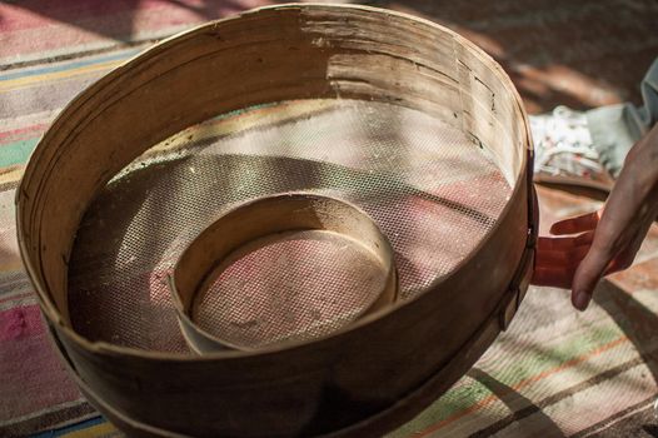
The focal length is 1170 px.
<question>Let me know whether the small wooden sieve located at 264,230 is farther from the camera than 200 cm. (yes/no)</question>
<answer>No.</answer>
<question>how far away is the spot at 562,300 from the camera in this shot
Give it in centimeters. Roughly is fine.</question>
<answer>145 cm.</answer>
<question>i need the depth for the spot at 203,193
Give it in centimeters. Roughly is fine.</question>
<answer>118 cm.</answer>
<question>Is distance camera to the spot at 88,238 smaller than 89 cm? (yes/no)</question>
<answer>No.</answer>
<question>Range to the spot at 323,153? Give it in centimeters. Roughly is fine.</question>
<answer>123 cm.</answer>
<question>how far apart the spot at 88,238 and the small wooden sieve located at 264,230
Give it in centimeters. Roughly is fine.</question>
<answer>17 cm.</answer>
